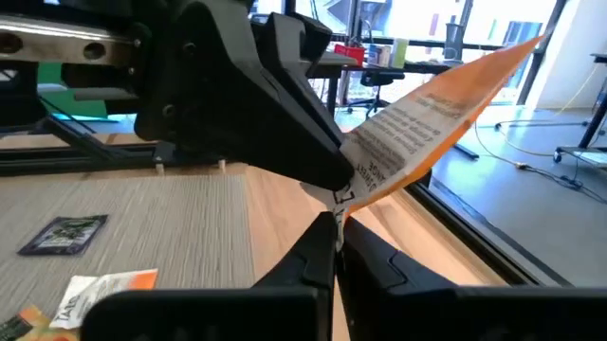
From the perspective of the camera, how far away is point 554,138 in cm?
356.2

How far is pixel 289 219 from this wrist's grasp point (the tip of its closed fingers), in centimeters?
34.7

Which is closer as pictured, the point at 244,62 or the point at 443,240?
the point at 244,62

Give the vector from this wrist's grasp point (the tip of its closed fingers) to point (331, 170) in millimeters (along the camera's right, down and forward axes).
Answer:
(-3, -19, 2)

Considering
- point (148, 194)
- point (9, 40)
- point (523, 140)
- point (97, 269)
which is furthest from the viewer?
point (523, 140)

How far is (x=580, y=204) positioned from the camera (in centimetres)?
232.0

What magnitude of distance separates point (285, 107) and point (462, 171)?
2.913 metres

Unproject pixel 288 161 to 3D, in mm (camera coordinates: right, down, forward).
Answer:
(-8, -4, 114)

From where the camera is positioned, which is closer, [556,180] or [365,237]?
[365,237]

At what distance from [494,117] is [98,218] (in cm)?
474.2

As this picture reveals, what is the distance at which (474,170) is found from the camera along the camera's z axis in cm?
272.6

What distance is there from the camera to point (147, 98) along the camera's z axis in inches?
4.15

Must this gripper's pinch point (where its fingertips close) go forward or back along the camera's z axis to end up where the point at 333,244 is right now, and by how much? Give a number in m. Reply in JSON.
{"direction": "back", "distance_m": 0.030}

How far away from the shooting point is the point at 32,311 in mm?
284

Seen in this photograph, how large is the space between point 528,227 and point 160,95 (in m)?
2.443

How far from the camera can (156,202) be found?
458 millimetres

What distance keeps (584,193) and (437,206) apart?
2855 mm

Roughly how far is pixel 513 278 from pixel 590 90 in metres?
5.738

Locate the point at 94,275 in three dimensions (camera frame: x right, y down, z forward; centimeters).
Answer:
(-23.1, 11.2, 32.6)

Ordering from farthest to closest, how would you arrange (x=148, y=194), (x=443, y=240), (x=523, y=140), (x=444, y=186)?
(x=523, y=140), (x=444, y=186), (x=148, y=194), (x=443, y=240)

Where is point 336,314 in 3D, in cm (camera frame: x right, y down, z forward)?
(2.7, 14.5, 31.1)

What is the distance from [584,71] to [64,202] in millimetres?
5942

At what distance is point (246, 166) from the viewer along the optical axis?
0.588 metres

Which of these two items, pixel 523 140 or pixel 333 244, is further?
pixel 523 140

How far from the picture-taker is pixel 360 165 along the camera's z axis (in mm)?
112

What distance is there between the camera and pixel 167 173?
0.537 metres

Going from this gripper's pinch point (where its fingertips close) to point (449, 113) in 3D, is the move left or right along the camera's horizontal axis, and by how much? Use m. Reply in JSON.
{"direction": "right", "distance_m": 0.034}
